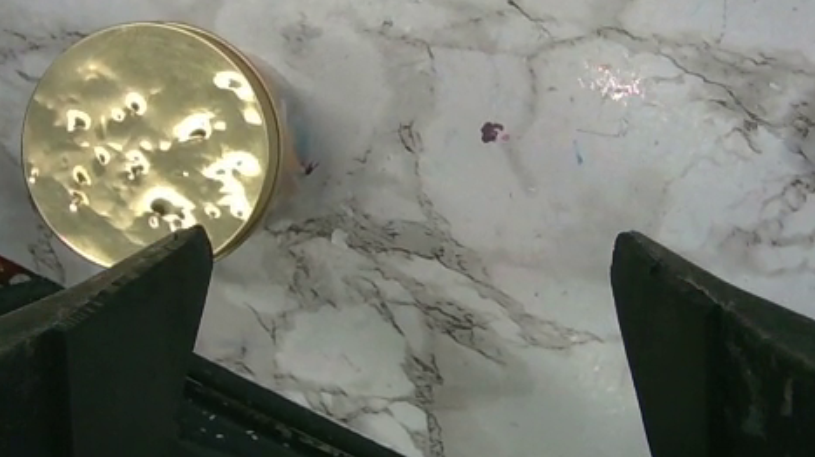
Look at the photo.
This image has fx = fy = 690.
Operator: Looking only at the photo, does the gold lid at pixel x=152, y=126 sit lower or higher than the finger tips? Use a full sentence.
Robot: The gold lid at pixel x=152, y=126 is higher in the photo.
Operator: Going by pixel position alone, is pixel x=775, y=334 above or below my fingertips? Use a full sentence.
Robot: In the picture, pixel x=775, y=334 is below the fingertips.
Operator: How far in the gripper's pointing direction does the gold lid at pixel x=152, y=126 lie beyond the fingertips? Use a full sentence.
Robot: The along-axis distance from the fingertips to the gold lid at pixel x=152, y=126 works out to 69 mm.
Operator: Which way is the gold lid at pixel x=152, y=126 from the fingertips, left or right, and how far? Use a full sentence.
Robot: Measured left/right from the fingertips, the gold lid at pixel x=152, y=126 sits 84 mm left.
